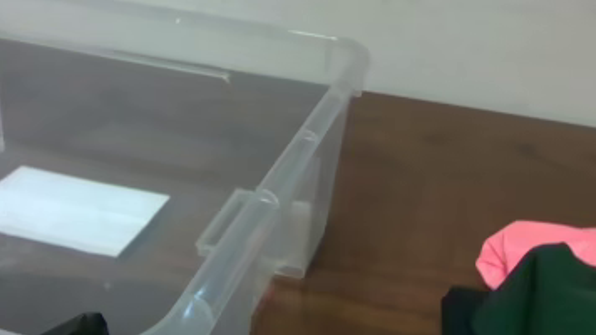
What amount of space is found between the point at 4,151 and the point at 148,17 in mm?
174

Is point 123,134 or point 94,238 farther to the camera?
point 123,134

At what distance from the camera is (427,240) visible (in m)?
0.396

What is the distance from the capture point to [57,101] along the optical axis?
0.435 meters

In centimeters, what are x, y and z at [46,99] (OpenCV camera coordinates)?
(-18.7, -5.1, 43.8)

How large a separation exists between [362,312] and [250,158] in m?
0.137

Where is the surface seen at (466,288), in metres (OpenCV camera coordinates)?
(0.104, 0.075, 0.326)

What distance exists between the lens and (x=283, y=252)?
354 mm

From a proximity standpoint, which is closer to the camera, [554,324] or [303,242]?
[554,324]

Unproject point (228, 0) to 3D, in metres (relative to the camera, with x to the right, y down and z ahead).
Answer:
(-0.075, -0.185, 0.618)

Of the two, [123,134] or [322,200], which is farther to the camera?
[123,134]

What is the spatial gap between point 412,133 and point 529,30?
0.170 metres

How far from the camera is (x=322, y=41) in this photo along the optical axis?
1.154ft

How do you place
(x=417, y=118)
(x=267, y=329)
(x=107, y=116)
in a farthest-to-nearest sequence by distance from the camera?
(x=417, y=118)
(x=107, y=116)
(x=267, y=329)

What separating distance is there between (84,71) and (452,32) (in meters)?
0.362

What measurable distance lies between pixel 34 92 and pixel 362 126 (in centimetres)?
28.5

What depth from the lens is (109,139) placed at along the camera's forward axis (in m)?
0.434

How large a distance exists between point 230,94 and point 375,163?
0.163m

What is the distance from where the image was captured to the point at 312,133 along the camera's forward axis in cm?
23.7

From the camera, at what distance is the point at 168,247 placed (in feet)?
1.210

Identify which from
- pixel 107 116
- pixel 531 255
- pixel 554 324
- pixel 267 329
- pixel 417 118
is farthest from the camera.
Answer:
pixel 417 118

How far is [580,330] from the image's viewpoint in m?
0.205

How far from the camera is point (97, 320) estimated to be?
9.9 centimetres
